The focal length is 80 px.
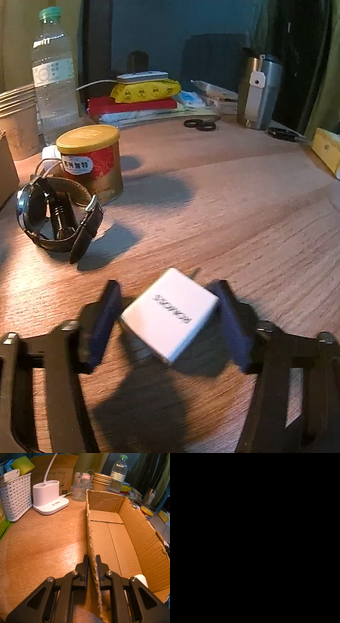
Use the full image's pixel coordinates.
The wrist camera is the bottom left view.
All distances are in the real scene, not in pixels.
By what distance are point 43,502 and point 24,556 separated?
0.157 m

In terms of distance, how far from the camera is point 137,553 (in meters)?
0.152

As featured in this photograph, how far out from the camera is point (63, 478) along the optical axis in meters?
0.225

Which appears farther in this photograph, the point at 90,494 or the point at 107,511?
the point at 107,511

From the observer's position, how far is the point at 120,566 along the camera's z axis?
5.23 inches

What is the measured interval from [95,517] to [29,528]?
0.570 feet

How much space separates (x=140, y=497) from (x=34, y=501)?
0.701 meters

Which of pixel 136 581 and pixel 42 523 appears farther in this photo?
pixel 42 523

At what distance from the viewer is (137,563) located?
0.139m

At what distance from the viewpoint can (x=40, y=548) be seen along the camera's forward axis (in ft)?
0.441

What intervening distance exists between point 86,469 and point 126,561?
0.438 m

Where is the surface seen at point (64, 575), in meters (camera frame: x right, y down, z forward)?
(-0.034, 0.058, 0.113)

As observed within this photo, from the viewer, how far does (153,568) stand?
102 mm

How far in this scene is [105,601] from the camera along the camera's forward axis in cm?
9.3

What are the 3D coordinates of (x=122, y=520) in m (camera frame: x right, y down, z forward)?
(0.112, -0.054, 0.219)

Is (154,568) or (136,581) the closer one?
(136,581)

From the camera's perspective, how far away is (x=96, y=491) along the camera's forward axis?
0.191 metres

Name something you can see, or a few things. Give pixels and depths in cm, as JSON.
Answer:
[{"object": "open cardboard box", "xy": [137, 536], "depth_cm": 15.8}]
